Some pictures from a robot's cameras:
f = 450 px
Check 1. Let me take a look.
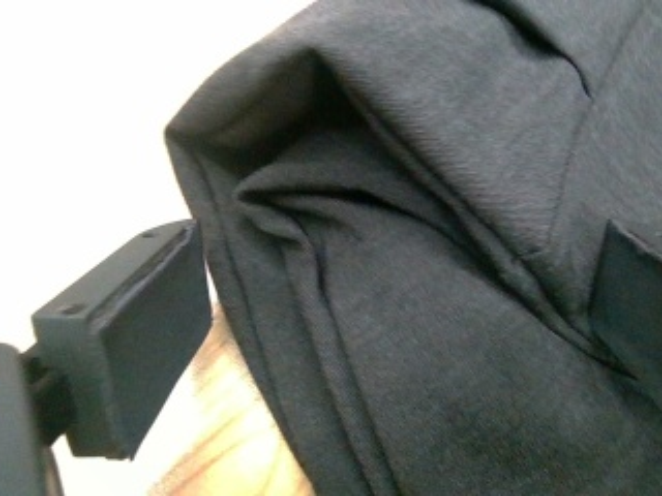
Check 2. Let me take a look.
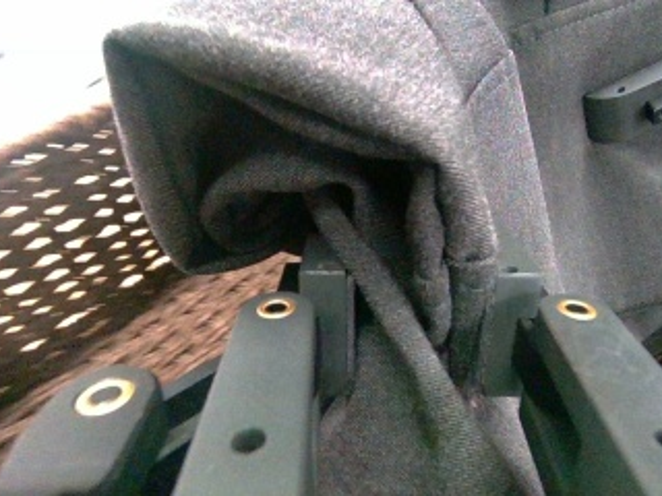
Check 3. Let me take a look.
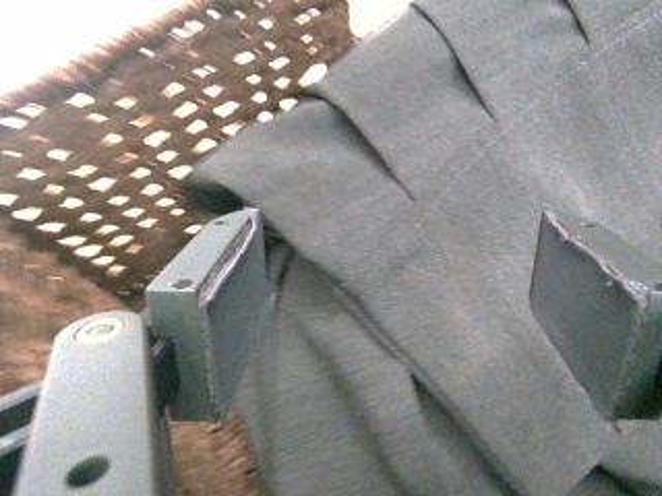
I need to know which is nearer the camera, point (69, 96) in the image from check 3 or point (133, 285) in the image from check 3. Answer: Point (69, 96) in the image from check 3
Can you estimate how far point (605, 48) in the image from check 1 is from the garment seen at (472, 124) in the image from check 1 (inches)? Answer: 3 inches
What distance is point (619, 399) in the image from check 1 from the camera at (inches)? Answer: 3 inches
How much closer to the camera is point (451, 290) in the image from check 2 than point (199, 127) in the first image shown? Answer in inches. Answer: 1 inch
